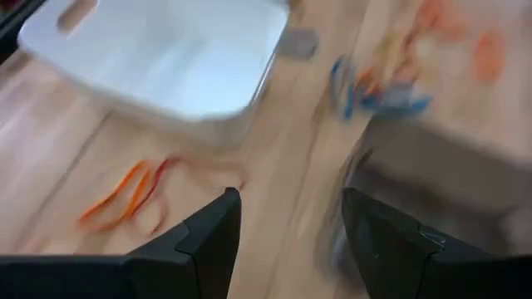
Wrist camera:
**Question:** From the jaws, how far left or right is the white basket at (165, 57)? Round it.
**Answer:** The lateral move that lines the hand up with the white basket at (165, 57) is 13 centimeters left.

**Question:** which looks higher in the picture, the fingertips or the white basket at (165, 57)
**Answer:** The white basket at (165, 57) is higher in the picture.

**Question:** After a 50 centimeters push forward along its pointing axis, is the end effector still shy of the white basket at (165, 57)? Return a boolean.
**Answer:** False

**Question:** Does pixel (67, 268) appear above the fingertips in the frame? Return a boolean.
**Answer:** False.

